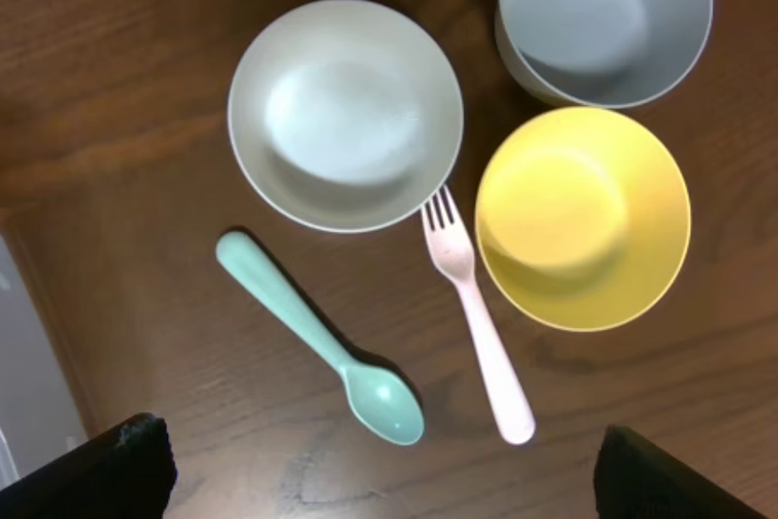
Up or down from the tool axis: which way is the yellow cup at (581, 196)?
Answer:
Down.
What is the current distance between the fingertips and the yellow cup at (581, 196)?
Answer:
11.1 inches.
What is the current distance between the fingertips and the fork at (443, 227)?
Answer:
9.6 inches.
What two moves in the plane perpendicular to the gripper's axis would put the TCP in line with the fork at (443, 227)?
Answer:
Right: 1.5 inches; down: 1.9 inches.
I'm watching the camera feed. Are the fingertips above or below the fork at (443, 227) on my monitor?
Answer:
Below.
